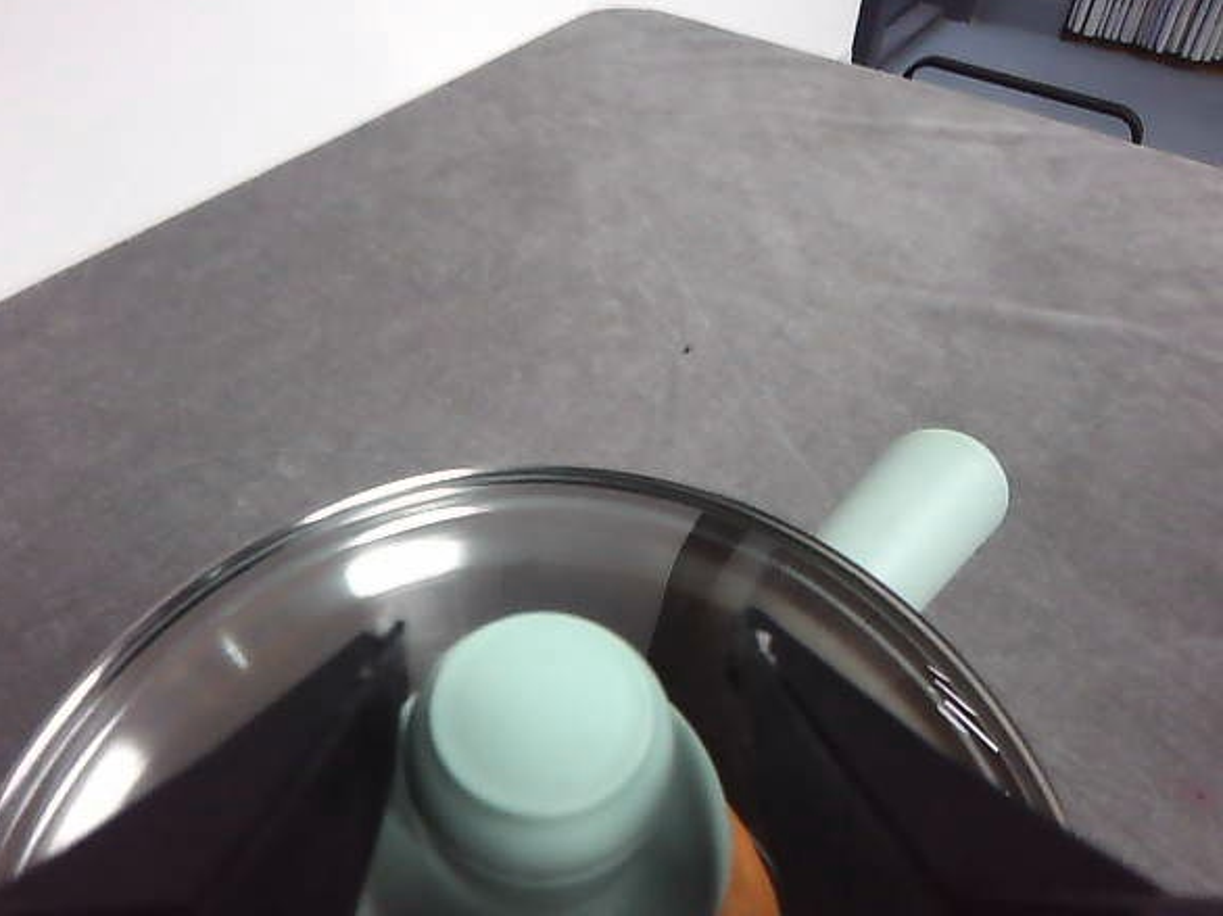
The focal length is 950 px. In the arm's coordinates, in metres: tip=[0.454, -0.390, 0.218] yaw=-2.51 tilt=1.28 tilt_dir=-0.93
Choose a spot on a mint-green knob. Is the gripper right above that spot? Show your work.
Mint-green knob: at (539, 716)
Where the gripper would land: (578, 643)
Error right in the picture ≈ -0.005 m
Error up in the picture ≈ -0.014 m
Picture right, in the arm's axes = (cos(yaw), sin(yaw)) = (cos(-2.51), sin(-2.51)) = (-0.807, -0.590)
Picture up, in the arm's axes = (-sin(yaw), cos(yaw)) = (0.590, -0.807)
Move = error right · picture right + error up · picture up = -0.005 · (-0.807, -0.590) + (-0.014) · (0.590, -0.807) = (-0.004, 0.014) m
Goal = tip + move = (0.454, -0.390) + (-0.004, 0.014) = (0.450, -0.376) m
Distance to move = √((-0.004)² + 0.014²) = 0.015 m
Lined up (within 0.02 m)? 0.015 < 0.02, so yes
